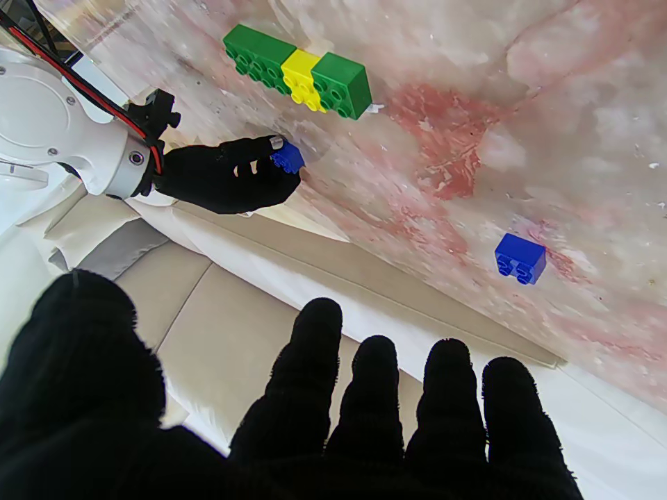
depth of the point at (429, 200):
325 mm.
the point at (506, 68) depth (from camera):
175 mm.
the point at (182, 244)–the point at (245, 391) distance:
348 mm.
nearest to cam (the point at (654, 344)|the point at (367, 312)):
The point at (654, 344).
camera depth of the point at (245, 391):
598 mm.
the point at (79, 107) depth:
326 mm.
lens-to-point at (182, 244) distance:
788 mm.
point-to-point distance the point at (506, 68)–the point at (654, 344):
255 mm.
